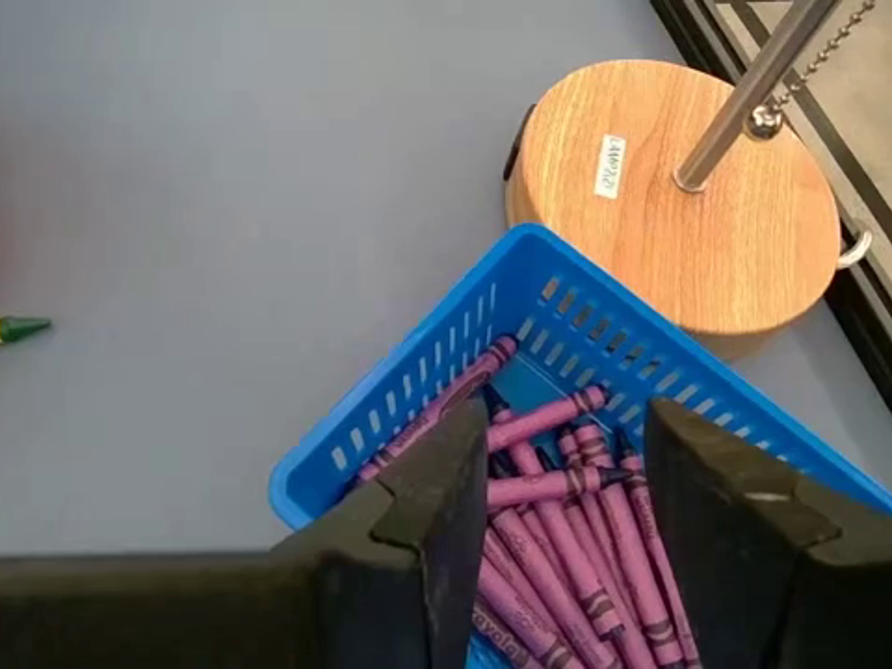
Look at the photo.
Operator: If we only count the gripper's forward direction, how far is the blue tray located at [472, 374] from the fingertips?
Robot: 94 mm along the approach axis.
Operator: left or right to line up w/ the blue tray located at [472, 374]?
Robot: Left, no doubt.
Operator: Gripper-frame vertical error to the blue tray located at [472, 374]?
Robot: Shift 31 mm down.
